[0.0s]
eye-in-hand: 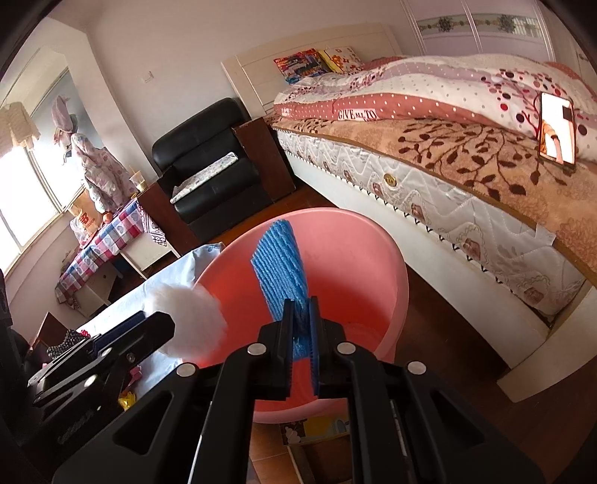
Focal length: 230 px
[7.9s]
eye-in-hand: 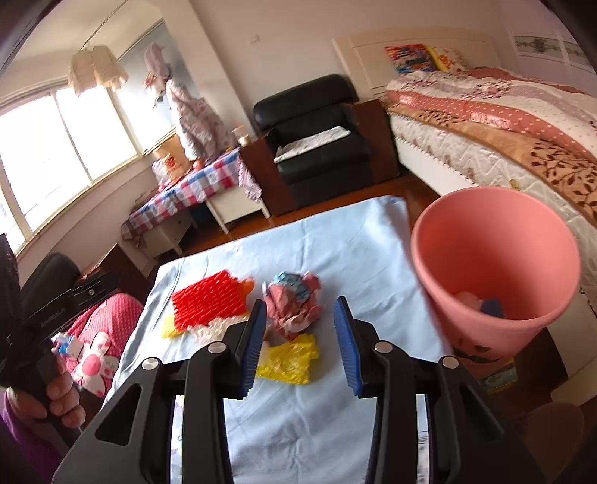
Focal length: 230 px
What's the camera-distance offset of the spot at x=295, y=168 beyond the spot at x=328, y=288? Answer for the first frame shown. 101.7 cm.
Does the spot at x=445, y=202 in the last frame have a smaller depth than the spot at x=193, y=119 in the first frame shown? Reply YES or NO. YES.
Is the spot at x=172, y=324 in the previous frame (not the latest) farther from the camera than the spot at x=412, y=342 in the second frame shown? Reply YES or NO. NO.
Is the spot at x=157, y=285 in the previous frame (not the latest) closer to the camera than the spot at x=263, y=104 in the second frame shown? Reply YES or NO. YES.
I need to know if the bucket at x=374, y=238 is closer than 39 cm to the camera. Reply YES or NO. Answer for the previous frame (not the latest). YES.
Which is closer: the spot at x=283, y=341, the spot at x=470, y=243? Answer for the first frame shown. The spot at x=283, y=341.
